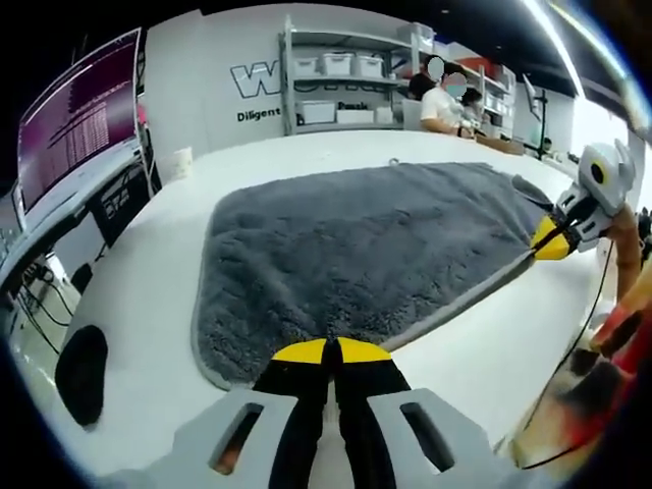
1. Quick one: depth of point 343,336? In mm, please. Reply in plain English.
125 mm from the camera.
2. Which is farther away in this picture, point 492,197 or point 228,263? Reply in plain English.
Point 492,197 is further.
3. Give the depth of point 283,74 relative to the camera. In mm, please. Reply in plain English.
It's 1969 mm away.
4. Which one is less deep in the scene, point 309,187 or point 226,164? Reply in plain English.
That's point 309,187.
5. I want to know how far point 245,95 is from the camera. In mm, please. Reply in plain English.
The depth is 1979 mm.
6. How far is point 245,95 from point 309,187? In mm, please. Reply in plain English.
Just about 2564 mm.
